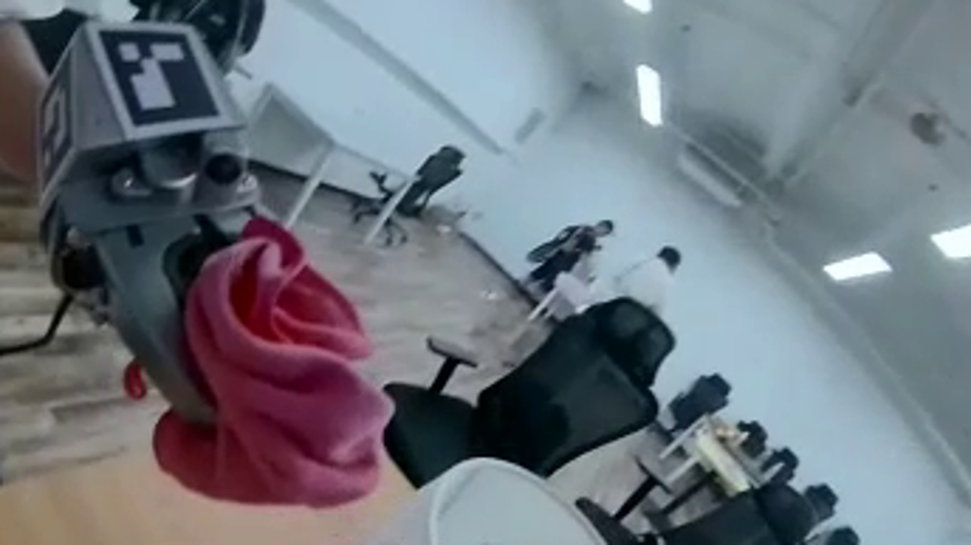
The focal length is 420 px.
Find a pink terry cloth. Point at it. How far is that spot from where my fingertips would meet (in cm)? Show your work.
Where the fingertips would meet: at (421, 529), depth ≈ 10.7 cm
Pink terry cloth: at (278, 340), depth ≈ 14.3 cm
Ahead = object depth - fingertip depth = 14.3 - 10.7 = 3.6 cm
Right of the fingertips ≈ -5.3 cm
Down from the fingertips ≈ -4.9 cm
Distance = sqrt(ahead^2 + right^2 + down^2) = sqrt(3.6^2 + (-5.3)^2 + (-4.9)^2) = 8.1 cm
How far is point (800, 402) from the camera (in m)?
4.14
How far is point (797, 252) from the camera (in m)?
4.09
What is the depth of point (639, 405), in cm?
128.7
